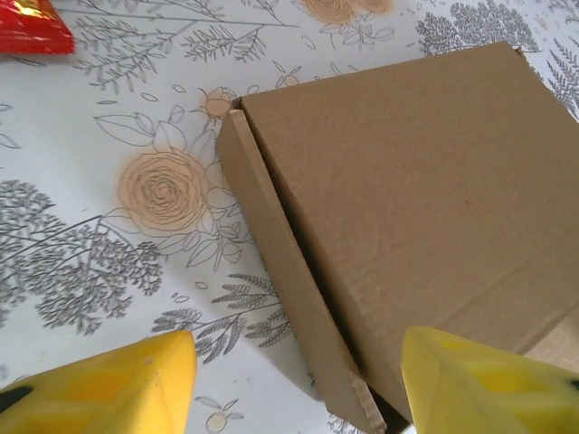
- Which way should the camera pan to bring the cardboard at column 407, row 192 to the centre of the view, right or left?
A. left
B. right
- B.
- In the picture, is moving to the cardboard at column 407, row 192 from the centre a move towards or away from the right edge?
A. towards
B. away from
- A.
